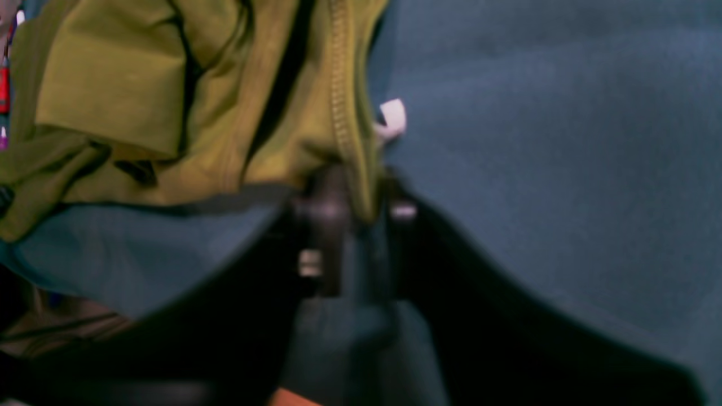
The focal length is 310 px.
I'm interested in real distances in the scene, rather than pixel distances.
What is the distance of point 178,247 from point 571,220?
0.659 ft

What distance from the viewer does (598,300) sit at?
101mm

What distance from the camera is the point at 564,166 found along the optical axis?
105 mm

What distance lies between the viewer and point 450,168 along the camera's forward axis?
123mm

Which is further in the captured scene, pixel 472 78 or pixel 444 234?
pixel 472 78

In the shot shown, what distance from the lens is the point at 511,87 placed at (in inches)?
4.42

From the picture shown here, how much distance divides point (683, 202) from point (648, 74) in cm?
4.0

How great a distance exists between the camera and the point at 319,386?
0.469ft

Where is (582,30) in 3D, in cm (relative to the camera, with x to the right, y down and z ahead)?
(7.3, -5.7, 10.1)

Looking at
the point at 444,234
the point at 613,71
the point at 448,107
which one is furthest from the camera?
the point at 448,107

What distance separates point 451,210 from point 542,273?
0.126 ft

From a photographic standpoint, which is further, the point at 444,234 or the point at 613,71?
the point at 613,71

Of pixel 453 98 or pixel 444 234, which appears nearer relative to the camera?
pixel 444 234

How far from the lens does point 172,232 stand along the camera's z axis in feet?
0.620

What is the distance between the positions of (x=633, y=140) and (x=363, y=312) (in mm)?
112

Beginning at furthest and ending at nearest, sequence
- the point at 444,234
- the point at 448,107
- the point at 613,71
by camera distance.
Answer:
the point at 448,107
the point at 613,71
the point at 444,234

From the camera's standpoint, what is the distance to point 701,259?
89mm

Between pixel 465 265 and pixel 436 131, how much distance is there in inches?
2.85

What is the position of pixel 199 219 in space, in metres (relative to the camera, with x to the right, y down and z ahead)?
(-0.092, 0.009, 0.176)

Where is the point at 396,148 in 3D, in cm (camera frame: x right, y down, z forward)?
(1.5, -2.4, 13.4)

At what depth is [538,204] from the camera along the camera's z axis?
10.9cm

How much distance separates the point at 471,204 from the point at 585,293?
4.7 cm

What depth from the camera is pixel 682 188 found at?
0.091 meters
